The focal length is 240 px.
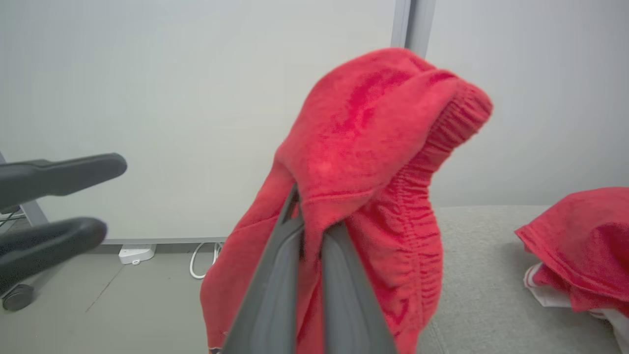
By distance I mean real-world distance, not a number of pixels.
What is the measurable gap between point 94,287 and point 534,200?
1.282 m

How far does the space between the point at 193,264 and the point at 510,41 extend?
0.978 m

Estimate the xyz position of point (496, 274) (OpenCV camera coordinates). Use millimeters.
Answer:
(201, 108, 255)

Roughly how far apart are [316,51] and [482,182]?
567 mm

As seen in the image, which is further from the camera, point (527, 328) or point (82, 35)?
point (82, 35)

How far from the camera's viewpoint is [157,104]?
0.519 m

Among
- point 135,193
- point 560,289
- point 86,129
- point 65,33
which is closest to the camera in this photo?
point 560,289

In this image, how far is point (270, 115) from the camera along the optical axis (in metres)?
0.544

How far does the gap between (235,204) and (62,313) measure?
1.654 feet

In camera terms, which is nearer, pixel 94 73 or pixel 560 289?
pixel 560 289

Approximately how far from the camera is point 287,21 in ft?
1.512

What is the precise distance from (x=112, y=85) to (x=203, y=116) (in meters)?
0.195

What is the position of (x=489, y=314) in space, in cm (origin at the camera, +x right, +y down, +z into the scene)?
(16.8, 13.2, 21.9)

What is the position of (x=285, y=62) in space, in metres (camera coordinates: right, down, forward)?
(-0.055, -0.233, 0.494)

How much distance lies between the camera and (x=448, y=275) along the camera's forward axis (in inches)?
10.50

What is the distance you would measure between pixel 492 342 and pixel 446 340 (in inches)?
1.44

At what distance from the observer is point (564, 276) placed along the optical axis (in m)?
0.188

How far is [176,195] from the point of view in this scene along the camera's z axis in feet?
2.063

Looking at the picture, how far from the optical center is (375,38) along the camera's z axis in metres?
0.481

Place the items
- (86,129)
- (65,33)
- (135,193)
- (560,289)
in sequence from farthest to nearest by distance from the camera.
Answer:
(135,193), (86,129), (65,33), (560,289)

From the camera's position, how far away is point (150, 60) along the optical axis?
1.573ft

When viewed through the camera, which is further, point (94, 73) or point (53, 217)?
point (53, 217)

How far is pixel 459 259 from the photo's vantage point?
282 millimetres
